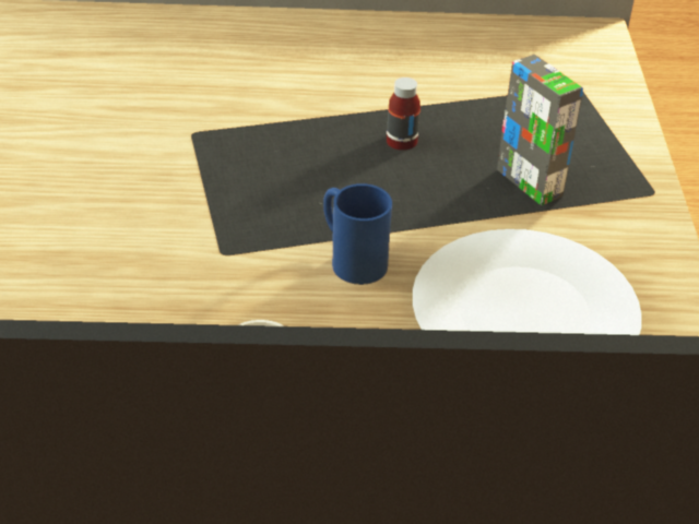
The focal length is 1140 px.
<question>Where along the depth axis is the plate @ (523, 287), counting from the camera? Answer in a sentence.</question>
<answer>Looking through the camera, the plate @ (523, 287) is about 1.35 m away.</answer>
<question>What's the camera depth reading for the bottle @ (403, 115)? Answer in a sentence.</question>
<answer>The picture puts the bottle @ (403, 115) at a depth of 1.51 m.</answer>
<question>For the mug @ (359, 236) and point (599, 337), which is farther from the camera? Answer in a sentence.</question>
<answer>Of the mug @ (359, 236) and point (599, 337), the one sitting further away is the mug @ (359, 236).</answer>
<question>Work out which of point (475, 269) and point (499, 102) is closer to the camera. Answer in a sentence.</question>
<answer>Weighing point (475, 269) against point (499, 102) for camera distance, the nearer is point (475, 269).</answer>
